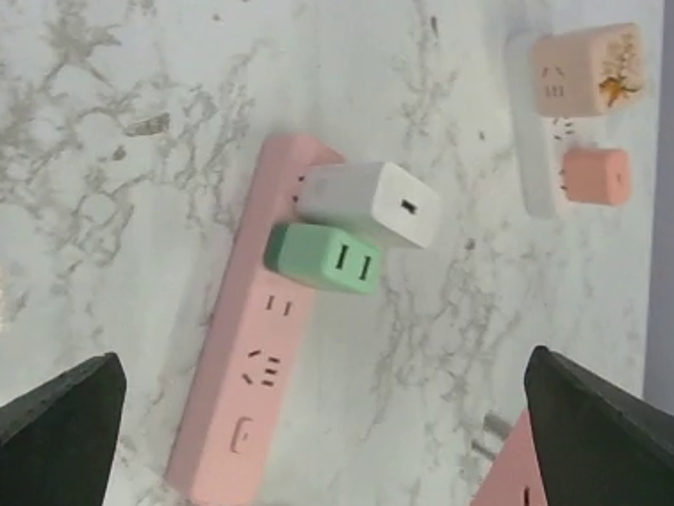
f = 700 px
Q1. The held cube at [521, 497] — depth? Tell me briefly.
A1. Maybe 282 mm.

Q2. Which object, the spot at [2, 34] or the spot at [125, 471], has more distance to the camera? Answer in a sentence.
A2. The spot at [125, 471] lies farther out.

Q3. How far away from the viewer does the green plug at [325, 257] sit? Tell me briefly.
A3. Around 336 mm.

Q4. Guess how far the strip at [259, 337] is from the lens. Answer in a sentence.
A4. It's about 366 mm away.

